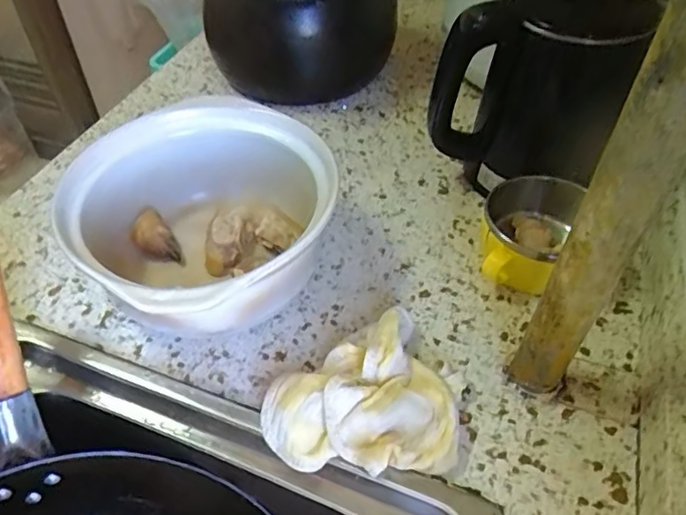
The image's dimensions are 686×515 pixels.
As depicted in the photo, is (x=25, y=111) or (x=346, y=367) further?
(x=25, y=111)

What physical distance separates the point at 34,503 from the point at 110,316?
144 mm

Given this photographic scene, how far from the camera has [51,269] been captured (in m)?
0.47

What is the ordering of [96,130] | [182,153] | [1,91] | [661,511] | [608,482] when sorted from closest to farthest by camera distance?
[661,511]
[608,482]
[182,153]
[96,130]
[1,91]

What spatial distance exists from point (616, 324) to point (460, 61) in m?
0.26

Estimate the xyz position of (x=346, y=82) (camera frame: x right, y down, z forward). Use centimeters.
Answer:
(0.4, -20.5, 64.9)

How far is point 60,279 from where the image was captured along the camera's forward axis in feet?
1.52

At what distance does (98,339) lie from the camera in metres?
0.42

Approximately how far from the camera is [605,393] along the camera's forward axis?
40.0 cm

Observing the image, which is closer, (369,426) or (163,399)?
(369,426)

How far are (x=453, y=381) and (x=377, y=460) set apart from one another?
0.08m

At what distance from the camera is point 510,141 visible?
577mm

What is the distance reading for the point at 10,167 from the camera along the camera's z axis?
1.66 m

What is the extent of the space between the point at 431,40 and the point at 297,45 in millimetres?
240

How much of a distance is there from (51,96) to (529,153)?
1.50 meters

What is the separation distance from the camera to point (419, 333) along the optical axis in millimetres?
431

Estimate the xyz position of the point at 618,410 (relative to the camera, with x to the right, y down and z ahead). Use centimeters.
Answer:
(18.7, 10.4, 39.0)

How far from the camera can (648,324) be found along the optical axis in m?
0.43

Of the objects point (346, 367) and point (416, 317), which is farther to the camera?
point (416, 317)

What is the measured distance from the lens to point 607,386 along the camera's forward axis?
1.327ft

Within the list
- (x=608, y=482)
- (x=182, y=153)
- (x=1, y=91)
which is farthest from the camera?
(x=1, y=91)

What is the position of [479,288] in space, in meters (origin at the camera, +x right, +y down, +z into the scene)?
(0.111, 0.026, 0.462)

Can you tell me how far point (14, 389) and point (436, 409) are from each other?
278 millimetres
